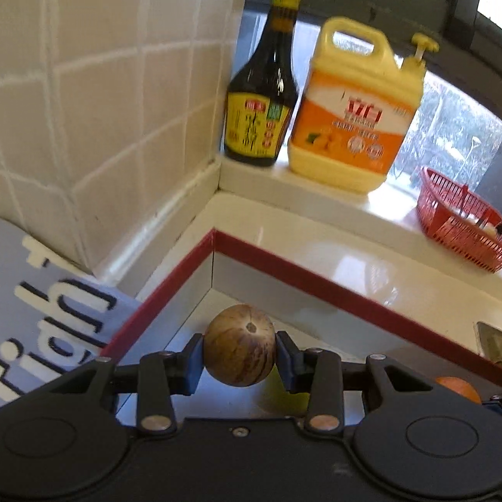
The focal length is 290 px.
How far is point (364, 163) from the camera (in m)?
0.332
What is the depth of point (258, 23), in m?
0.260
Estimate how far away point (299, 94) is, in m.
0.307
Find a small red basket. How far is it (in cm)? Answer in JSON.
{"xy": [441, 201], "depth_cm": 29.4}
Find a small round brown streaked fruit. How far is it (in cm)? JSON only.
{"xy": [239, 338], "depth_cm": 12.5}
